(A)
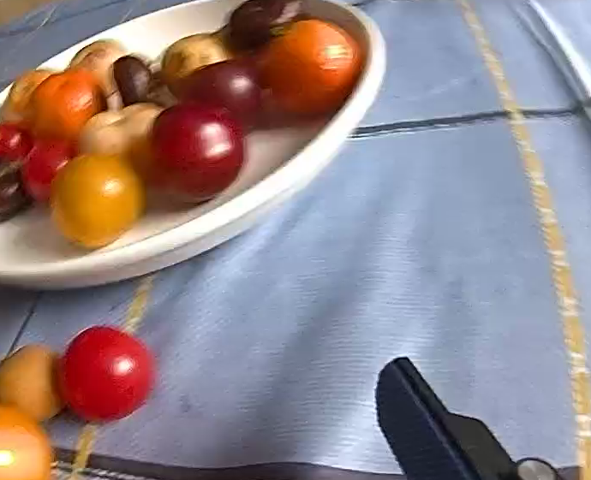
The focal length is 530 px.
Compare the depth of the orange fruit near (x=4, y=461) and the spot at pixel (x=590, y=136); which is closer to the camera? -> The orange fruit near (x=4, y=461)
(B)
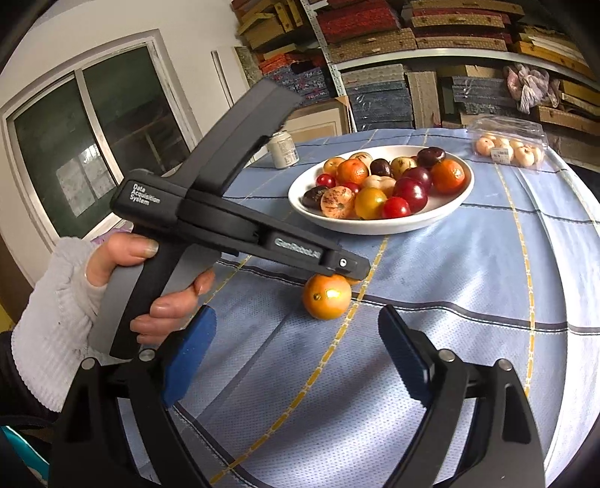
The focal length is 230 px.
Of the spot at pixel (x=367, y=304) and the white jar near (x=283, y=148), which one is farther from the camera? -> The white jar near (x=283, y=148)
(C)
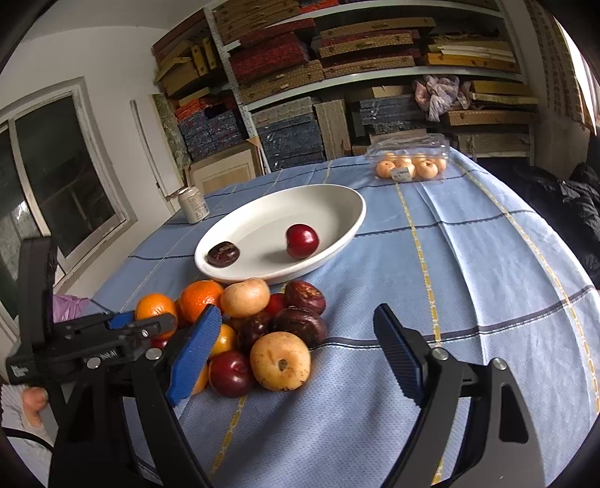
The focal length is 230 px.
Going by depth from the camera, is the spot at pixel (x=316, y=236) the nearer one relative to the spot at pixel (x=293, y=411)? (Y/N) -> N
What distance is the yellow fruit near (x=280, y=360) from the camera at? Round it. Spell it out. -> Six inches
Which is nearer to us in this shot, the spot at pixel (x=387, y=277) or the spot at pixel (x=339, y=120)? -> The spot at pixel (x=387, y=277)
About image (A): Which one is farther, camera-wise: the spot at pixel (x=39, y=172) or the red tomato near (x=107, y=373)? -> The spot at pixel (x=39, y=172)
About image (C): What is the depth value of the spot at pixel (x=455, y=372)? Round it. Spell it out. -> Two inches
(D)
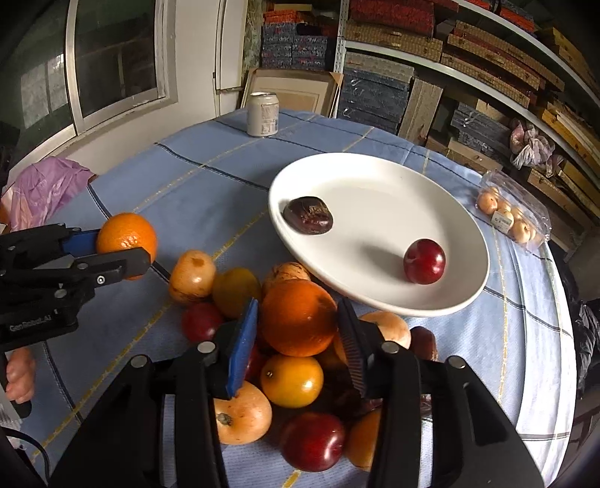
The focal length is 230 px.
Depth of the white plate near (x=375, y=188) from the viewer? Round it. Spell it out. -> Twelve inches
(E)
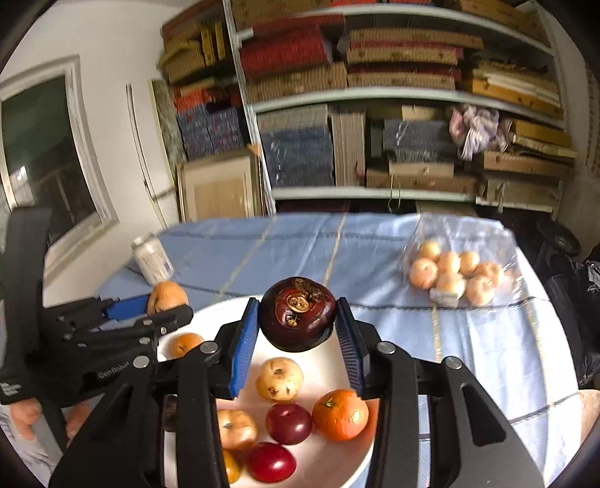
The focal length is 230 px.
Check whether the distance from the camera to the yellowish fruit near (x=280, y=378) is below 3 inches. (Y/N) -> N
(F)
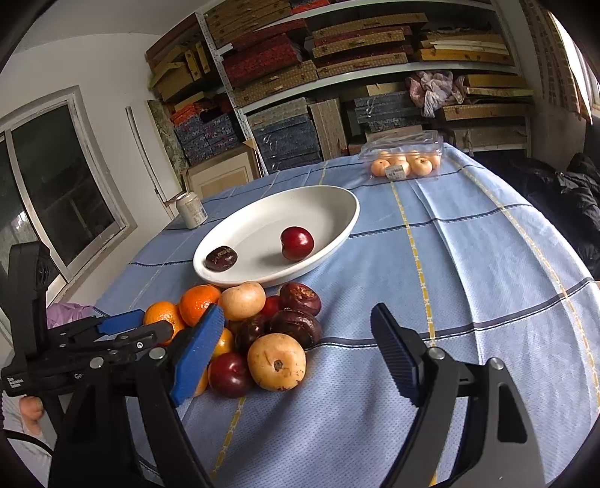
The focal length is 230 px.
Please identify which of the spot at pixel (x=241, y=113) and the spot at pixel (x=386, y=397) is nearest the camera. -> The spot at pixel (x=386, y=397)
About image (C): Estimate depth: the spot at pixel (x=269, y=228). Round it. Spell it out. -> Fifteen inches
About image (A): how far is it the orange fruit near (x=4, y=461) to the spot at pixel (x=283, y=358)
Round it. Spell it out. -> Four inches
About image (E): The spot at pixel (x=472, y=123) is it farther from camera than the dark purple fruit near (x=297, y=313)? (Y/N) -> Y
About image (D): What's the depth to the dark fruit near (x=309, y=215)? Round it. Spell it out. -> Eight inches
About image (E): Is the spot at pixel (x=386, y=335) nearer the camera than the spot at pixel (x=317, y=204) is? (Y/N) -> Y
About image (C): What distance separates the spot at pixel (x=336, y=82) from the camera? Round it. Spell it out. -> Forty-one inches
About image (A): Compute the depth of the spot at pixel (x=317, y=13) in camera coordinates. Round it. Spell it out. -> Eleven inches
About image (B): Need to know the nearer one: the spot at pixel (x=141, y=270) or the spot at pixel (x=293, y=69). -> The spot at pixel (x=141, y=270)
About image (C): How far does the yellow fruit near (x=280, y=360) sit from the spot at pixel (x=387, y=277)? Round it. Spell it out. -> Six inches
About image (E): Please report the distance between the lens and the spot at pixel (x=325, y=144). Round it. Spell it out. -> Forty-four inches
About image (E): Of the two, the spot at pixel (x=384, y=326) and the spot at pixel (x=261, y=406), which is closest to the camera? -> The spot at pixel (x=261, y=406)
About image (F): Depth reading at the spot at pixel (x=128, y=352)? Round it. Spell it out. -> Five inches
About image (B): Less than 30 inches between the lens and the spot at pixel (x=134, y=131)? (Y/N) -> N
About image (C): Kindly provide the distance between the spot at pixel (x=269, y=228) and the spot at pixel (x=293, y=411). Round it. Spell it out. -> Twelve inches
